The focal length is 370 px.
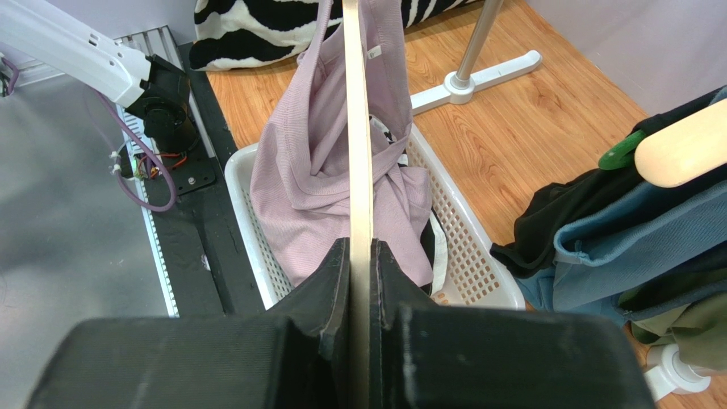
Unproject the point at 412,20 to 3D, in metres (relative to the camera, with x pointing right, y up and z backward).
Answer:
(0.105, 0.357, -0.713)

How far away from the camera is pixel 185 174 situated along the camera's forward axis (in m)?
0.580

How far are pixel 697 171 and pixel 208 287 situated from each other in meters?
0.514

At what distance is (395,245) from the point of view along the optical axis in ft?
1.439

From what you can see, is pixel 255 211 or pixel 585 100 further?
pixel 585 100

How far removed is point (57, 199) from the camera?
0.565 m

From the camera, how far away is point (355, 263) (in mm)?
112

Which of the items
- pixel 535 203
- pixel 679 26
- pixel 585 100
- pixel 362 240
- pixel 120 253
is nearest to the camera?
pixel 362 240

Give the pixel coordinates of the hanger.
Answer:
[356, 128]

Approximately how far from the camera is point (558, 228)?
1.020 feet

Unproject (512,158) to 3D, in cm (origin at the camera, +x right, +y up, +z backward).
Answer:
(26.1, 7.6, -62.2)

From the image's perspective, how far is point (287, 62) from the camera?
2.341 ft

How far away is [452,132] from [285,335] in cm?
64.8

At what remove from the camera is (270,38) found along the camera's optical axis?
0.650 meters

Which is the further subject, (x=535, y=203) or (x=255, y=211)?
(x=535, y=203)

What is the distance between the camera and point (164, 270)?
0.516m

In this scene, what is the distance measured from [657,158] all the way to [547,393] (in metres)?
0.185

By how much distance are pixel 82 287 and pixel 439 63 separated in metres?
0.705
